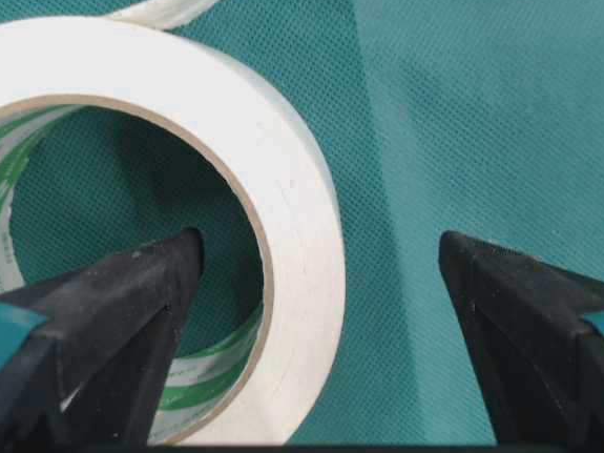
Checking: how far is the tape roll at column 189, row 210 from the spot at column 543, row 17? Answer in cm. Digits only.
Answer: 10.7
